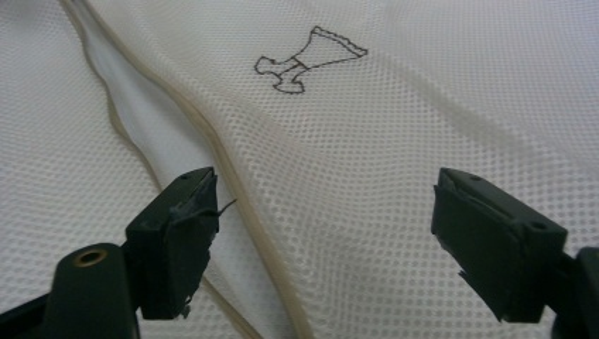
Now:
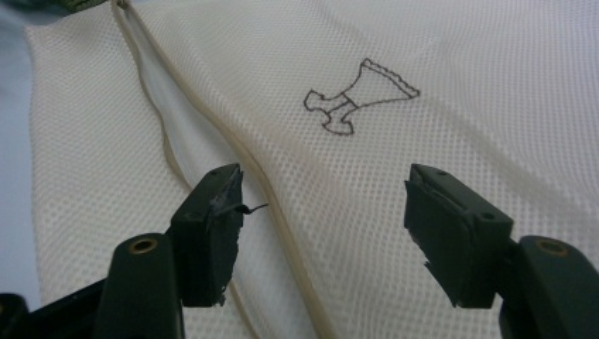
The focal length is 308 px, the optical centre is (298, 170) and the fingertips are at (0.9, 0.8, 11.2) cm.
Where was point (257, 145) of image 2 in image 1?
[207, 104]
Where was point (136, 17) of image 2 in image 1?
out of view
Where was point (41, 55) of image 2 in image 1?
out of view
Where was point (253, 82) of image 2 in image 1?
[203, 51]
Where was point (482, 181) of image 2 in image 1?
[437, 131]
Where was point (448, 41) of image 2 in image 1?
[394, 7]
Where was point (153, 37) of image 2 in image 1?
[96, 11]
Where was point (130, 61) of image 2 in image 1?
[75, 39]
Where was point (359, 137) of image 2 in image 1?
[310, 94]
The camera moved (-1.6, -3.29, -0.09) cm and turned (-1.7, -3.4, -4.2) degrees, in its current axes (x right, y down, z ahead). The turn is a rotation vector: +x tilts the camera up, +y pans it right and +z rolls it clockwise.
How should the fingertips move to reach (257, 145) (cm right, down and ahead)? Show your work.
Match in image 1: (207, 104)
Lens distortion: small
Without the rotation = (207, 104) rotated by (1.7, 3.4, 4.2) degrees = (231, 90)
Shift in y = 90 − 145 = -55 px
Pixels from centre = 90 − 170 = -80 px
Depth = (focal length × move down − pixels from centre × move ahead) ÷ shift = (308 × (-3.29) − (-80) × (-0.09)) ÷ (-55) = (-1013.32 − 7.2) ÷ (-55) = -1020.52 ÷ (-55) = 18.6 cm
Right of the camera = (x − centre x) × depth ÷ focal length = (257 − 298) × 18.6 ÷ 308 = -2.5 cm
Down from the camera = (y − centre y) × depth ÷ focal length = (145 − 170) × 18.6 ÷ 308 = -1.5 cm
Offset = (right, down, depth) − fingertips = (-2.5, -1.5, 18.6) − (0.9, 0.8, 11.2) = (-3.4, -2.3, 7.4) cm
Between the fingers? no
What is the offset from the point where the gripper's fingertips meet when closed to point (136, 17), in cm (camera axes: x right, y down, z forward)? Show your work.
Match in image 1: out of view, so can't triangulate
Depth by eye ≈ 25.5 cm
Right of the camera ≈ -13.6 cm
Down from the camera ≈ -12.8 cm
Offset = (right, down, depth) − fingertips = (-13.6, -12.8, 25.5) − (0.9, 0.8, 11.2) = (-14.5, -13.6, 14.3) cm
Between the fingers? no
